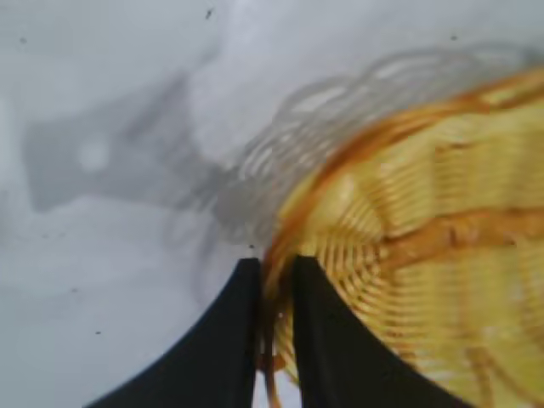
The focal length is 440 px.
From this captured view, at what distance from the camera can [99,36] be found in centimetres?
13.1

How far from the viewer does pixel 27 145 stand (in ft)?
0.448

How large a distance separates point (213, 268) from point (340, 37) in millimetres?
93

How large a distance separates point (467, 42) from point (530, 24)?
0.071 feet

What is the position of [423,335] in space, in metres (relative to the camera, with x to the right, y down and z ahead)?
(0.052, 0.050, 0.156)

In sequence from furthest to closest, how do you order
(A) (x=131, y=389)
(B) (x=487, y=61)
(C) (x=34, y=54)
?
(B) (x=487, y=61) → (C) (x=34, y=54) → (A) (x=131, y=389)

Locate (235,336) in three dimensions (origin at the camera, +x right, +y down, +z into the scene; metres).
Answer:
(-0.008, 0.027, 0.083)

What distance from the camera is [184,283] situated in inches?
6.43

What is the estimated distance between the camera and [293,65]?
0.146 metres

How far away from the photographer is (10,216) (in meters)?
0.142

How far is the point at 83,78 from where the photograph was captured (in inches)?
5.28

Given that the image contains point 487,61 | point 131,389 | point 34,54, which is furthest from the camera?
point 487,61

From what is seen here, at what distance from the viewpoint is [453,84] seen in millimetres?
156

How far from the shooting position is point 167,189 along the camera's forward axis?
0.494ft

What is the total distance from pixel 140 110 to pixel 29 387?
4.38 inches

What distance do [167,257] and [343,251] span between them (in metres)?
0.064

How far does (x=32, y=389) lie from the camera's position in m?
0.164

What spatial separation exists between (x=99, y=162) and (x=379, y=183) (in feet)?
0.294

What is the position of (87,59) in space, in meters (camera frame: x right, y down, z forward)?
(-0.057, -0.040, 0.133)

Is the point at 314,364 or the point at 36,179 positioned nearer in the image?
the point at 314,364

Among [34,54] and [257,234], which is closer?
[34,54]

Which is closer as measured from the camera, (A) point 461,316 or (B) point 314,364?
(B) point 314,364

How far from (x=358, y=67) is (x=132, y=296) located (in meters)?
0.114
